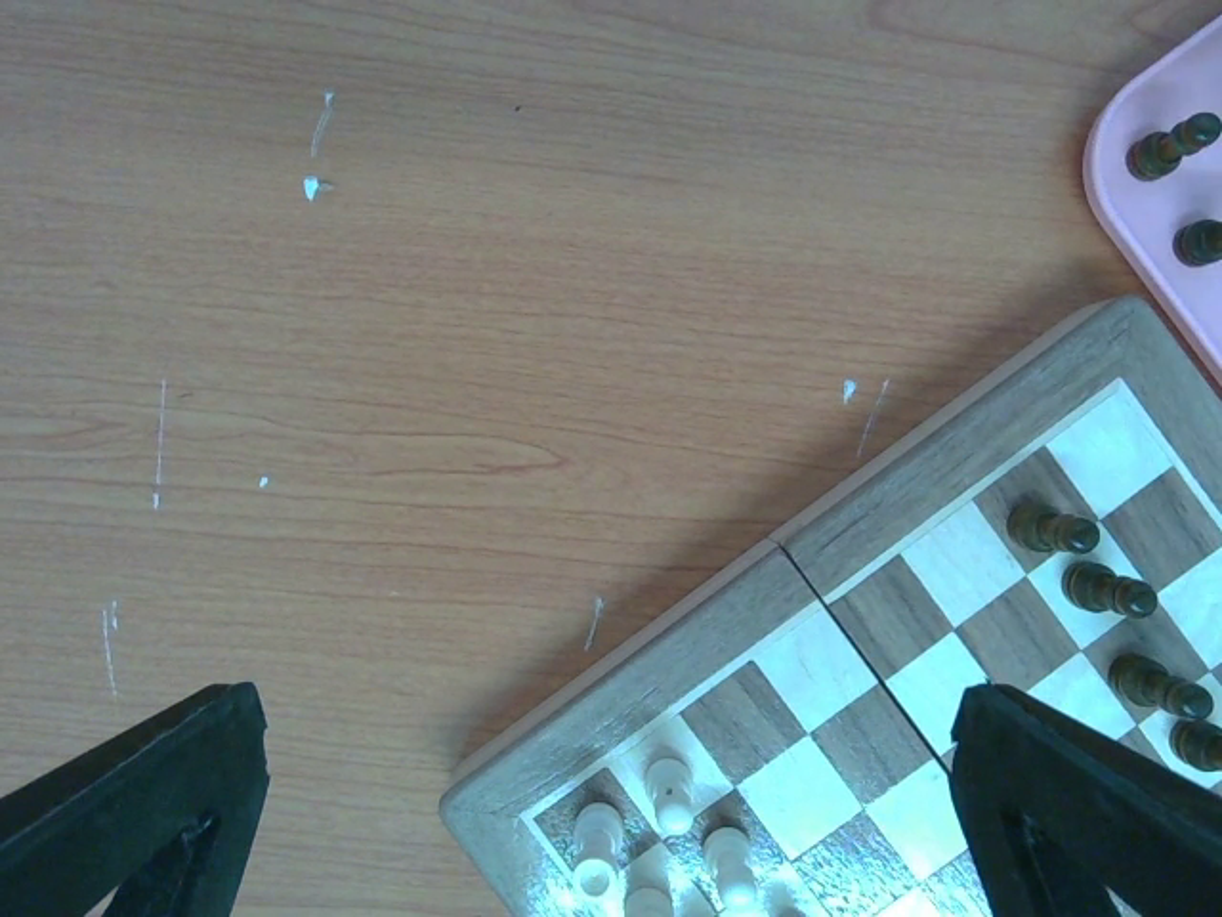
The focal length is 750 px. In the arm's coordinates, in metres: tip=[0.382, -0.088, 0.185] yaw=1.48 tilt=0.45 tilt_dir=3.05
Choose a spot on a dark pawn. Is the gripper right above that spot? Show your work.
Dark pawn: at (1138, 679)
Spot straight below the gripper: (608, 567)
Offset right in the image ~ 0.167 m
Offset up in the image ~ -0.032 m
Image right, in the arm's axes = (cos(yaw), sin(yaw)) = (cos(1.48), sin(1.48)) = (0.091, 0.996)
Image up, in the arm's axes = (-sin(yaw), cos(yaw)) = (-0.996, 0.091)
Move = offset right * image right + offset up * image up = 0.167 * (0.091, 0.996) + (-0.032) * (-0.996, 0.091) = (0.047, 0.163) m
Goal = tip + move = (0.382, -0.088) + (0.047, 0.163) = (0.429, 0.075) m
Length of the move = sqrt(0.047**2 + 0.163**2) = 0.170 m
Lined up (within 0.02 m)? 0.170 >= 0.02, so no
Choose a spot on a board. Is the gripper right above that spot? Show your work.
Board: at (808, 679)
Spot straight below the gripper: (608, 567)
Offset right in the image ~ 0.064 m
Offset up in the image ~ -0.033 m
Image right, in the arm's axes = (cos(yaw), sin(yaw)) = (cos(1.48), sin(1.48)) = (0.091, 0.996)
Image up, in the arm's axes = (-sin(yaw), cos(yaw)) = (-0.996, 0.091)
Move = offset right * image right + offset up * image up = 0.064 * (0.091, 0.996) + (-0.033) * (-0.996, 0.091) = (0.039, 0.061) m
Goal = tip + move = (0.382, -0.088) + (0.039, 0.061) = (0.421, -0.027) m
Length of the move = sqrt(0.039**2 + 0.061**2) = 0.072 m
Lined up (within 0.02 m)? 0.072 >= 0.02, so no
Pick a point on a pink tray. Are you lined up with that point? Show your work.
Pink tray: at (1142, 214)
Spot straight below the gripper: (608, 567)
Offset right in the image ~ 0.189 m
Offset up in the image ~ 0.124 m
Image right, in the arm's axes = (cos(yaw), sin(yaw)) = (cos(1.48), sin(1.48)) = (0.091, 0.996)
Image up, in the arm's axes = (-sin(yaw), cos(yaw)) = (-0.996, 0.091)
Move = offset right * image right + offset up * image up = 0.189 * (0.091, 0.996) + 0.124 * (-0.996, 0.091) = (-0.106, 0.200) m
Goal = tip + move = (0.382, -0.088) + (-0.106, 0.200) = (0.276, 0.112) m
Length of the move = sqrt((-0.106)**2 + 0.200**2) = 0.226 m
Lined up (within 0.02 m)? 0.226 >= 0.02, so no
